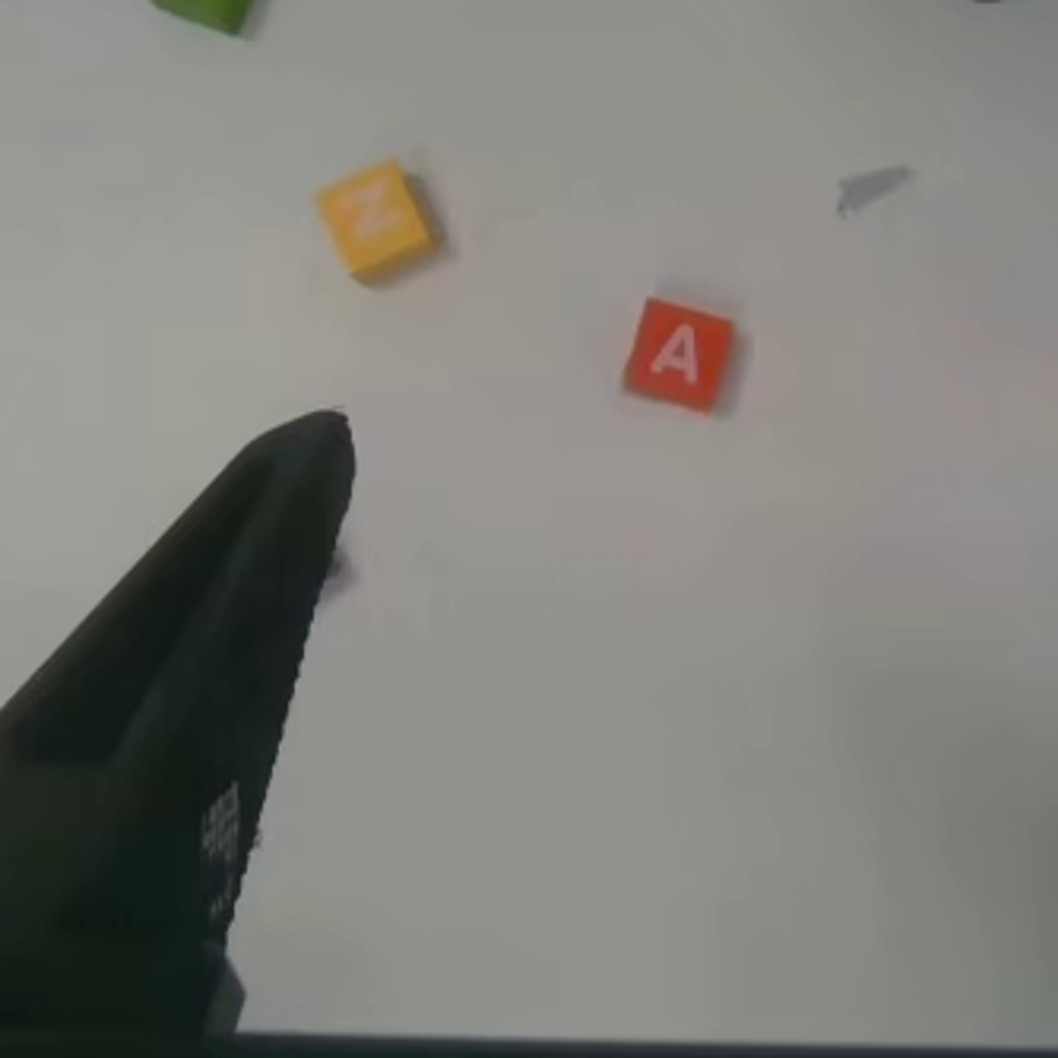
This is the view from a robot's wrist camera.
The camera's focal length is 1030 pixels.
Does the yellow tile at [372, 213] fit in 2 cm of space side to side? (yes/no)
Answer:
no
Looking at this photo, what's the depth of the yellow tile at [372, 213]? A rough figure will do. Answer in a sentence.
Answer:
In this image, the depth of the yellow tile at [372, 213] is roughly 13 in.
